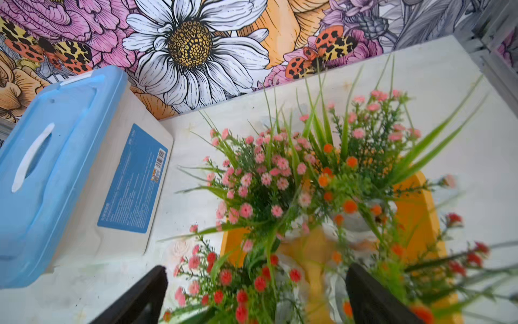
> How far forward is the potted gypsophila near (260, 179), measured from the fingertips along where the gripper points?
Approx. 9.5 centimetres
> What is the lateral distance, with direction, from the gripper tips to the potted gypsophila near (260, 179)?
Right: 0.5 centimetres
